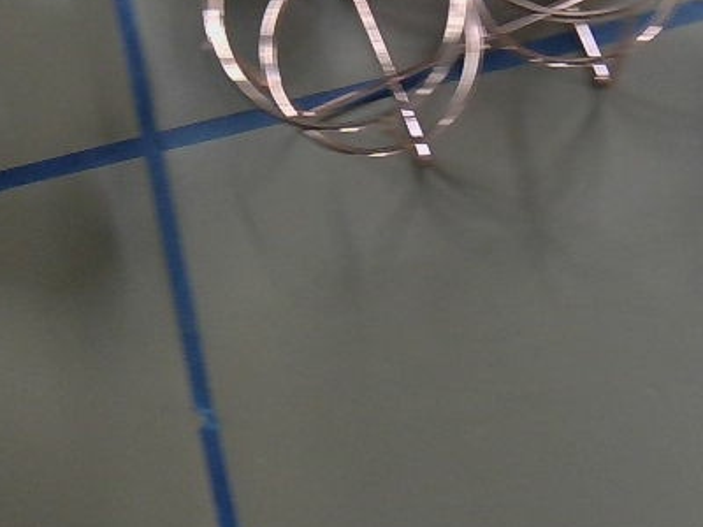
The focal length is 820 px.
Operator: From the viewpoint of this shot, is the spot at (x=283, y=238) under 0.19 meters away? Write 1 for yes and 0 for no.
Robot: 0
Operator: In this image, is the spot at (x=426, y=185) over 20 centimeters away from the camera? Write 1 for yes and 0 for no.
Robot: 1
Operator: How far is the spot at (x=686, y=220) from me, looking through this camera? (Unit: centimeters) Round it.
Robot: Depth: 35 centimeters.
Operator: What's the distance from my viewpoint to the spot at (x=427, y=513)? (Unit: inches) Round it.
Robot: The spot at (x=427, y=513) sits about 15 inches away.
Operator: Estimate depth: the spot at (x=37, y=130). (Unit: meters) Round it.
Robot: 0.42 meters, roughly.
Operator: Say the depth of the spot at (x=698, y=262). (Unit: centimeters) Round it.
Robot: Estimated at 35 centimeters.
